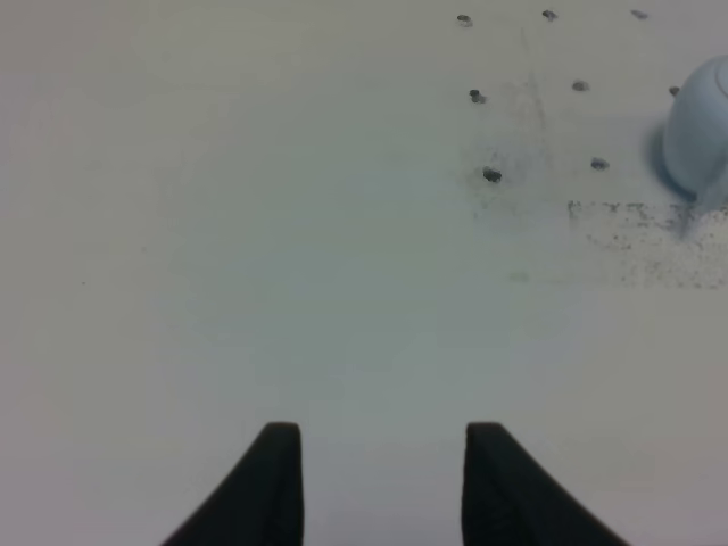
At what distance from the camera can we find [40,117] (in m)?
0.418

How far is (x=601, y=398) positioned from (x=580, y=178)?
0.147 m

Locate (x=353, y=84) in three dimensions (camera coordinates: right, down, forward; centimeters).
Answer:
(-1.1, -12.7, 45.6)

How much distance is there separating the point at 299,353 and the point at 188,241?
0.091 m

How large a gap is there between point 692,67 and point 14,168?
1.462 feet

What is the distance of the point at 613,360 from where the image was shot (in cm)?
36.0

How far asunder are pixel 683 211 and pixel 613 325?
99mm

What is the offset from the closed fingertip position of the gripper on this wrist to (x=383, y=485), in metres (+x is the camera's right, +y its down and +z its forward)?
(0.003, 0.064, 0.191)

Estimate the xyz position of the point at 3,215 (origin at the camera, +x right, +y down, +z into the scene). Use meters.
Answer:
(-0.198, -0.034, 0.377)

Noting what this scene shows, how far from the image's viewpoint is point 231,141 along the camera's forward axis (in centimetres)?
41.9

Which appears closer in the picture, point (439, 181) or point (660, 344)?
point (660, 344)

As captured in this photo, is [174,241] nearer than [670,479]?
No

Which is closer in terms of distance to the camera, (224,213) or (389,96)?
(224,213)

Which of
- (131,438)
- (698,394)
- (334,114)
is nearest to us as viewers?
(131,438)

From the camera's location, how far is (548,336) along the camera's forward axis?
36.4 centimetres

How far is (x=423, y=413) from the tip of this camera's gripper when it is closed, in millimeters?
215

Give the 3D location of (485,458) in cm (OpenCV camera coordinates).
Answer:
(2.0, 3.1, 11.8)

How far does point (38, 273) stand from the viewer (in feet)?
1.179

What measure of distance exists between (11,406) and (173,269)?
0.327 feet

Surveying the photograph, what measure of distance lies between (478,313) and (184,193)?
17.8 centimetres

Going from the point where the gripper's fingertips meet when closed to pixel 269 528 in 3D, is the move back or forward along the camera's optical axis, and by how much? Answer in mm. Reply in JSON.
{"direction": "back", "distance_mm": 20}

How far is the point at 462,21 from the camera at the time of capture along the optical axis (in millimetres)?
498

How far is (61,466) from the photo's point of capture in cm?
30.7

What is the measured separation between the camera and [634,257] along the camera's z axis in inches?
15.65

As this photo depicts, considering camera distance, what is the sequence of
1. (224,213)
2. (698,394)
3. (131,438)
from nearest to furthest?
(131,438), (698,394), (224,213)

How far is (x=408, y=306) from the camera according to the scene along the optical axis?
0.367 meters

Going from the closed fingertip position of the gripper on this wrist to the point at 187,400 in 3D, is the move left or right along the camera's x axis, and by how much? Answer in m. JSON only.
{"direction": "left", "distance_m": 0.090}
